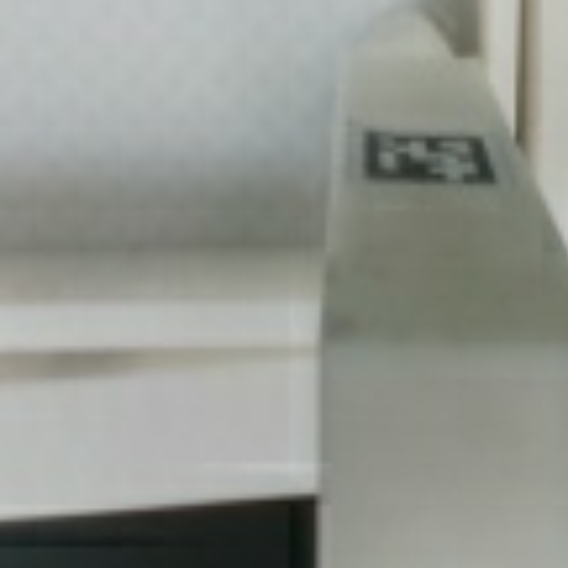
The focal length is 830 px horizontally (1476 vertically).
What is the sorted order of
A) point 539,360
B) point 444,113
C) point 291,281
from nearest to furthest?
point 539,360 → point 444,113 → point 291,281

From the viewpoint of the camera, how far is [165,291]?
211mm

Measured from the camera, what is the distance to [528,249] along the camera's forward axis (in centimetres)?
10.2

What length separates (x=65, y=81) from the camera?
226 mm

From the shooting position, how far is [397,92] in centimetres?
16.5

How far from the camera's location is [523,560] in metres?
0.087

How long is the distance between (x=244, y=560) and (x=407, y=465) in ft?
0.549

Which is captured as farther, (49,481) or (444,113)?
(49,481)

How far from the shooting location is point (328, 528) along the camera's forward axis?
0.289 ft

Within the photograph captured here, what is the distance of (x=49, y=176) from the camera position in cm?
23.1

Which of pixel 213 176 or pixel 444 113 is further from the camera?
pixel 213 176

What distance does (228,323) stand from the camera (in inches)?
8.05

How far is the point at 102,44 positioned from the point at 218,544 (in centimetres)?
8.6

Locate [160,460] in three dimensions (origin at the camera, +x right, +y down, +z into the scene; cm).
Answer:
(-3.0, 2.5, 21.2)

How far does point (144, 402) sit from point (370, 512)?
0.130m

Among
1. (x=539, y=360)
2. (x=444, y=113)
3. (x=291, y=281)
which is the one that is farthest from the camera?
(x=291, y=281)

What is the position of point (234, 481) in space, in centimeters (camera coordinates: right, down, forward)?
(-1.2, 2.8, 21.1)

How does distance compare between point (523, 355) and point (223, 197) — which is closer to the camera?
point (523, 355)

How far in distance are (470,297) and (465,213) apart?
0.072 feet

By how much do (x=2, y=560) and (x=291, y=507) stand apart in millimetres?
85

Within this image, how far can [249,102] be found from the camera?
22.2 centimetres

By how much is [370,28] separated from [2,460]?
11.1 centimetres

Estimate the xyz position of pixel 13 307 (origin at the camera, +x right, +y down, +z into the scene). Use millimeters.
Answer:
(-65, 3, 210)
